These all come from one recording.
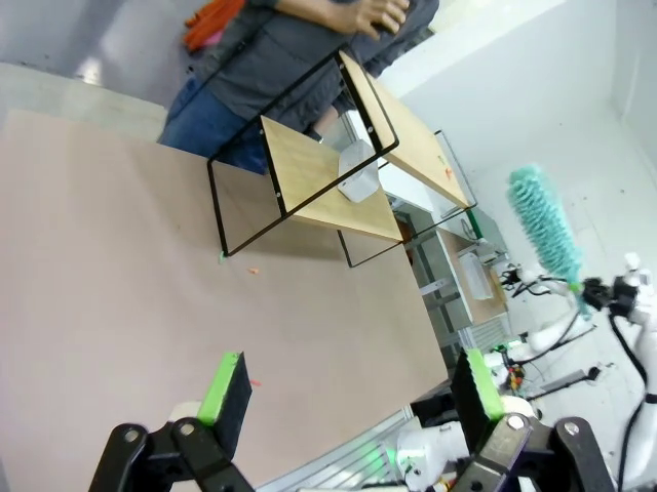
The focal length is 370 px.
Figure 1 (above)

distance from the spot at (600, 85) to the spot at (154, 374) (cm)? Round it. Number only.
363

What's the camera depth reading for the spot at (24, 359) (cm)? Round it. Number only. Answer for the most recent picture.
31

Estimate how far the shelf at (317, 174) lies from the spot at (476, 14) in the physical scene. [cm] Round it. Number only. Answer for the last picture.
185

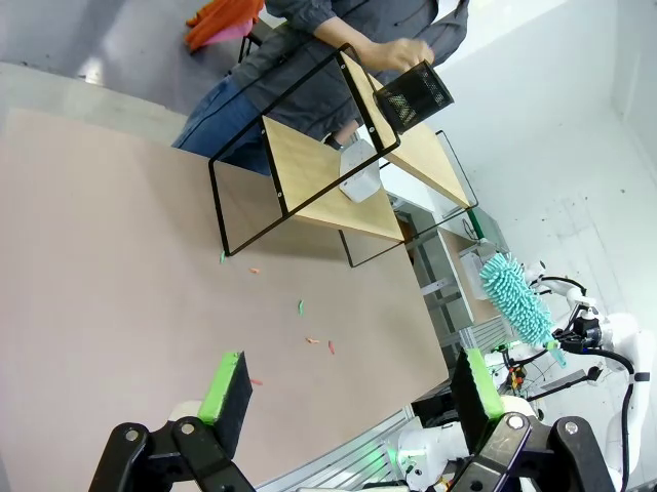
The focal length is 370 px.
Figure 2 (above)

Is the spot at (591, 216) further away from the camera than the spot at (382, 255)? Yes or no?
yes

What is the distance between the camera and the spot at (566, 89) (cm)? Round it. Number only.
239

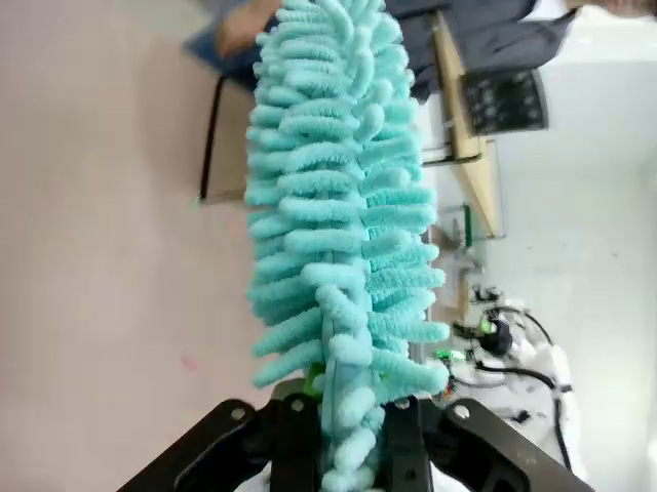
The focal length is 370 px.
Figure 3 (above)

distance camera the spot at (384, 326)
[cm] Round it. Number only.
10

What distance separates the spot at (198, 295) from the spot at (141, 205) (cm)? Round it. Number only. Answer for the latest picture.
14

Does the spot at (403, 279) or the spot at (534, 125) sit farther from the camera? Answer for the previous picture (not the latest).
spot at (534, 125)

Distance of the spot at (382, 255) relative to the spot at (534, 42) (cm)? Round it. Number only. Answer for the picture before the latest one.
191

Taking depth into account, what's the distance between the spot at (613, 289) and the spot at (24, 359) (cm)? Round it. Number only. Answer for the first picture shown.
107

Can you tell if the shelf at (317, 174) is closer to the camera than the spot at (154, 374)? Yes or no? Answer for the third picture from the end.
no

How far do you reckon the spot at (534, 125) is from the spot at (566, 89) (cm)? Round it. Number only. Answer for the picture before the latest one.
50

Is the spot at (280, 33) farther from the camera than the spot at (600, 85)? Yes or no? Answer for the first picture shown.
no

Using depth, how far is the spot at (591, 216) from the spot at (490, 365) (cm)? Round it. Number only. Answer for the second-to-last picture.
201

